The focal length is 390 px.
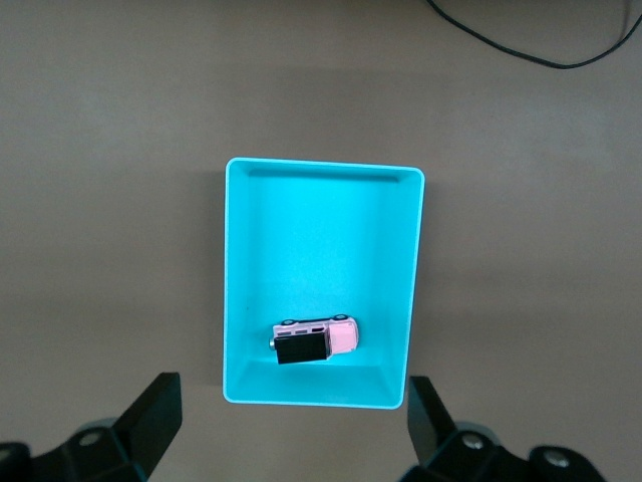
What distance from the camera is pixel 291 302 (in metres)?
0.577

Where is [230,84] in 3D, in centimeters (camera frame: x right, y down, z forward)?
(-13.0, -21.9, 53.7)

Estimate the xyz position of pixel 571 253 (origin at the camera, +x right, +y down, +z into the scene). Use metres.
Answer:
(0.373, 0.016, 0.579)

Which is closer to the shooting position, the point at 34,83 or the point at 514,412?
the point at 34,83

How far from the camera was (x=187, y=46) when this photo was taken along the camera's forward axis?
52.9cm

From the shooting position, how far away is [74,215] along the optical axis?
560 mm

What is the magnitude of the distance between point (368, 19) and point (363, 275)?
0.357 meters

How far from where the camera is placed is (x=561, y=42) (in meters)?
0.536

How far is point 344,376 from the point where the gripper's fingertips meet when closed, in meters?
0.420

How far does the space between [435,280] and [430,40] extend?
340 mm

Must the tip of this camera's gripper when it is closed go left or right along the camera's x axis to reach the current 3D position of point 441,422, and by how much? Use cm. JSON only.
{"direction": "right", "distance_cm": 4.6}

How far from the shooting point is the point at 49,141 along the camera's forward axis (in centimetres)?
54.5

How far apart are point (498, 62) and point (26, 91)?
0.658 metres

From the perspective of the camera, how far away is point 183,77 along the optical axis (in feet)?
1.755

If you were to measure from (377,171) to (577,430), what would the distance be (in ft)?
1.756

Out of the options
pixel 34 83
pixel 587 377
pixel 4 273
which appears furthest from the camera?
pixel 587 377

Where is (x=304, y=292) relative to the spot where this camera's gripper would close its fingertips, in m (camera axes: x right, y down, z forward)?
(-0.017, 0.014, 0.412)

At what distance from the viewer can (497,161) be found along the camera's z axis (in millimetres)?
558

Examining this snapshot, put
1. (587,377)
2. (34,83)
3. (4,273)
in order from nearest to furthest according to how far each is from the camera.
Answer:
(34,83)
(4,273)
(587,377)

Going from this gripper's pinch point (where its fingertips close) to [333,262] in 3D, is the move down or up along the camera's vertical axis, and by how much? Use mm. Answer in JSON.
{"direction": "up", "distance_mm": 30}

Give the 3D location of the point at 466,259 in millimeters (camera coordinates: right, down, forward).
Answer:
(214, 25, 578)

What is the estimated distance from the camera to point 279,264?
0.569 meters

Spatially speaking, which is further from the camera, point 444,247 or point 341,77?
point 444,247

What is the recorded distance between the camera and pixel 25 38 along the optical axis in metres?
0.525

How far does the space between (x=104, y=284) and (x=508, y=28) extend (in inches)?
26.97

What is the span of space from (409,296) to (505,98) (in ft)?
1.044

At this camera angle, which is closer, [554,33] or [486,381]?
[554,33]
